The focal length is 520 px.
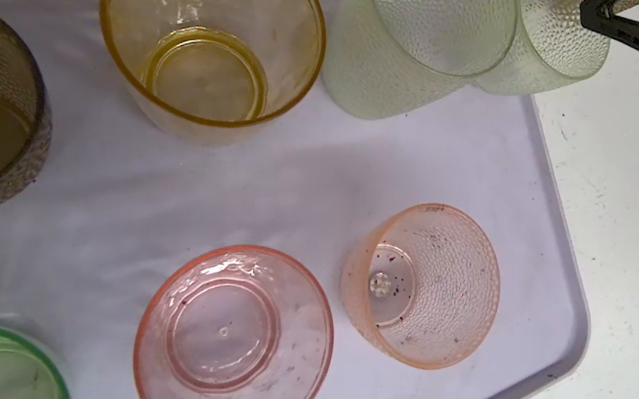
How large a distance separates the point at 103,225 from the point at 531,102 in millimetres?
278

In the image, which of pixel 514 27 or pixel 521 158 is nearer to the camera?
pixel 514 27

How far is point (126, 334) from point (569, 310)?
27.6 centimetres

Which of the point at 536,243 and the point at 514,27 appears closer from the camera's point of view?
the point at 514,27

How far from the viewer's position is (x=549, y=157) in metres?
0.357

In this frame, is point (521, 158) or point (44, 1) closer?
point (44, 1)

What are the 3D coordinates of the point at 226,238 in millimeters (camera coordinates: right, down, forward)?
(-45, 19, 310)

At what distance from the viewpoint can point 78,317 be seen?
0.291 metres

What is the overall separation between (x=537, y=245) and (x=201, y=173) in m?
0.225

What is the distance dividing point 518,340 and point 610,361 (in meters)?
0.090

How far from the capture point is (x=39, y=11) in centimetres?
30.3

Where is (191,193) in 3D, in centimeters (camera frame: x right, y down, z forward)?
(-6.2, -0.4, 31.0)

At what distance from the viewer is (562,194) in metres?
0.372

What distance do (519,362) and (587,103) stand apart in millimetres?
203

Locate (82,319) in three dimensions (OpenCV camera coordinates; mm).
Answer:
(-104, 52, 292)

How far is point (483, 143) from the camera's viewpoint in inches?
14.08

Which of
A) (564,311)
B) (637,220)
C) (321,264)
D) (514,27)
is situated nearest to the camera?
(514,27)

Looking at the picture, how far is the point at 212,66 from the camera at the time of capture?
1.035 ft

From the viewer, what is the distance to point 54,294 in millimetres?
290

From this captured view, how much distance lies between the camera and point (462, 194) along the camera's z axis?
1.142 feet

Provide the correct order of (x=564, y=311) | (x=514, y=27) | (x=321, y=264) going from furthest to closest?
(x=564, y=311) > (x=321, y=264) > (x=514, y=27)

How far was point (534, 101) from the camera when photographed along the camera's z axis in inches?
14.30

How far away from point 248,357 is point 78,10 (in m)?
0.187
